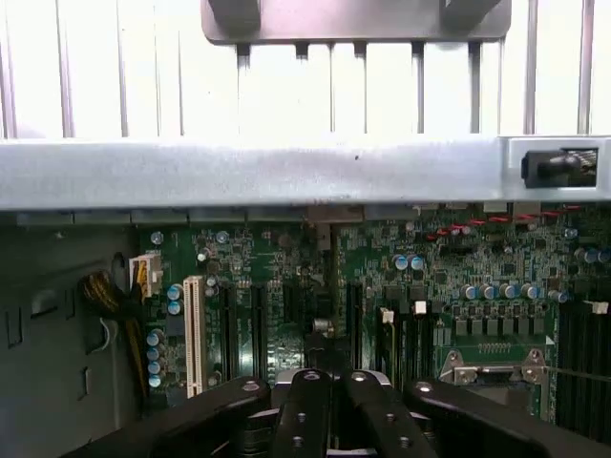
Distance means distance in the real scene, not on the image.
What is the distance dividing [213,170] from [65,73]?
0.230 meters

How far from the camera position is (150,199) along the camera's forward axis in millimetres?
91

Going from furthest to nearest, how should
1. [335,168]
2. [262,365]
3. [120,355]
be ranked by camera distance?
1. [262,365]
2. [120,355]
3. [335,168]

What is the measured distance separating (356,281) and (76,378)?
0.163 metres

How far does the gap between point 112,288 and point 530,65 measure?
0.300 metres

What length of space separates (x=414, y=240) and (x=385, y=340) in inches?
2.63

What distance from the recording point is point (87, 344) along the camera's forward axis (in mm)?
191

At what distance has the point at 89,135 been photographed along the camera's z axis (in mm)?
252

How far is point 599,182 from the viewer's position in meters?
0.095

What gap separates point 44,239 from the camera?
157 mm

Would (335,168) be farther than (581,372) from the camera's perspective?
No

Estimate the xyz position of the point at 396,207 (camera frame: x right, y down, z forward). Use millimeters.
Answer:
(33, -9, 133)

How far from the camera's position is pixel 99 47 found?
0.249 metres

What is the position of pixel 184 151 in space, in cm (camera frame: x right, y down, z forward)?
(-2.9, -2.0, 9.0)

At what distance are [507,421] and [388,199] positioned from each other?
0.058 m

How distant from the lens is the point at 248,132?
0.258 m

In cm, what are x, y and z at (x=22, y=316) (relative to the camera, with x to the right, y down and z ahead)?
(-11.0, 3.2, 14.4)

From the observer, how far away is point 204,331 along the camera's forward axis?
24.3 cm

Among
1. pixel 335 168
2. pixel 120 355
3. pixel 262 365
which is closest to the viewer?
pixel 335 168

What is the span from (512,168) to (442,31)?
0.205 meters

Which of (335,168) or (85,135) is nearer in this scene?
(335,168)

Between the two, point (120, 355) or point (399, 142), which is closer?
point (399, 142)

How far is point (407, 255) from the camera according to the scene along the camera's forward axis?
245mm
